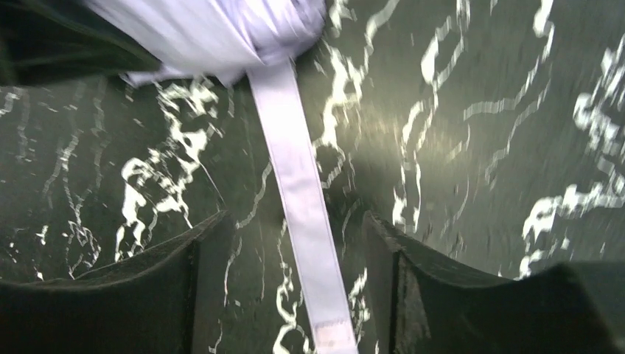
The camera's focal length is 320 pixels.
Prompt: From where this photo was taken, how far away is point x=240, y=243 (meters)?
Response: about 0.235 m

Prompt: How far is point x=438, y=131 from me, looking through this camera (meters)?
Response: about 0.212 m

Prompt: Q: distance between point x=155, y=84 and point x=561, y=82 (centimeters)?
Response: about 27.6 cm

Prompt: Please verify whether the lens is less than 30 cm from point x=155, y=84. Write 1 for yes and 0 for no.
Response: 1

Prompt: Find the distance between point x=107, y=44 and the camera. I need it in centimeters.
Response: about 18.1 cm

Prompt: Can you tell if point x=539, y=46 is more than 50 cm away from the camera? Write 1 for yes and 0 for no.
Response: 0

